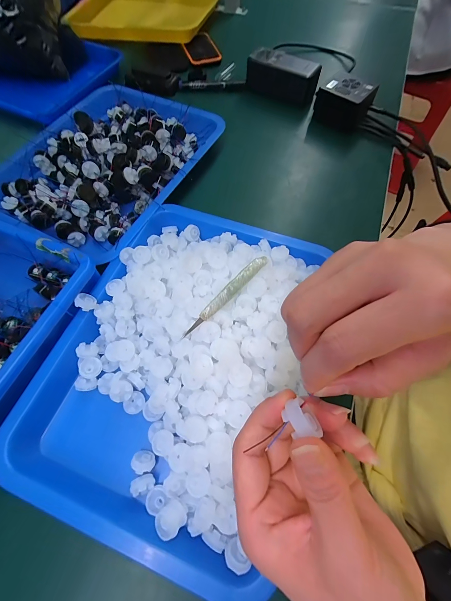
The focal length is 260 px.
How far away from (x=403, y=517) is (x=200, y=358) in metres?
0.234

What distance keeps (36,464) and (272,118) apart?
1.977 ft

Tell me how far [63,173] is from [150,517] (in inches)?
16.98

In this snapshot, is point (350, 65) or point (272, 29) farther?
point (272, 29)

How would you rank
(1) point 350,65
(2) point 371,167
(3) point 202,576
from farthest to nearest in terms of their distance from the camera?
(1) point 350,65
(2) point 371,167
(3) point 202,576

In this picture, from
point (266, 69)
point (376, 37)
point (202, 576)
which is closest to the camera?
point (202, 576)

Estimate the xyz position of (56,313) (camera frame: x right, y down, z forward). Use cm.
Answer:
(-16.6, 1.2, 25.6)

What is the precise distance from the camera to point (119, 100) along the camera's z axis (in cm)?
43.9

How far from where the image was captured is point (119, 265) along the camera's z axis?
1.000 feet

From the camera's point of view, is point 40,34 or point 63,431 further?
point 40,34

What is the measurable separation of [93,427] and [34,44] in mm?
668

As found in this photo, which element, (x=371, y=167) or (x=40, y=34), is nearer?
(x=371, y=167)

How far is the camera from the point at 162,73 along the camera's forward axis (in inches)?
19.06

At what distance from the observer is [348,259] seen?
12.1 cm

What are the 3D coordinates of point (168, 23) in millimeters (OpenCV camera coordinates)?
(-153, -750, 689)

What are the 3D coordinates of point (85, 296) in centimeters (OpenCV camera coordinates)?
(-14.7, -0.6, 27.5)

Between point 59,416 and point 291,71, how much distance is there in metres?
0.602

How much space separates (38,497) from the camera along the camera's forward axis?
21.2 centimetres

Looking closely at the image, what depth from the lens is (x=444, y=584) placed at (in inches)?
6.51

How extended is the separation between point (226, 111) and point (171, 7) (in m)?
0.447

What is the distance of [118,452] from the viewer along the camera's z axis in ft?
0.855

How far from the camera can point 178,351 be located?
0.252 metres

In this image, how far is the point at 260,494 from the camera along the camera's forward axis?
13.2 cm
